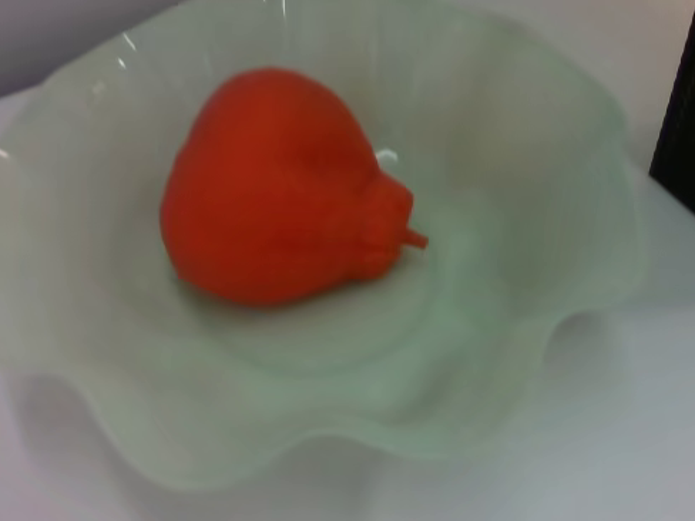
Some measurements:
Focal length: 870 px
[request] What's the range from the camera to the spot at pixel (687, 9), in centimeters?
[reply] The camera is 43.1 centimeters from the spot at pixel (687, 9).
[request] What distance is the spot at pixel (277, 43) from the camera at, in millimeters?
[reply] I'd say 359 millimeters.
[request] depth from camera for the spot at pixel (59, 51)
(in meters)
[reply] Looks like 0.451 meters.
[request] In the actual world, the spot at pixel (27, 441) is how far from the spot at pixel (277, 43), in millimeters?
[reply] Just about 182 millimeters.
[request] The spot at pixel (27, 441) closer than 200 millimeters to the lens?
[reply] no
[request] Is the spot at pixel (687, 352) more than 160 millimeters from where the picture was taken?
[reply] yes
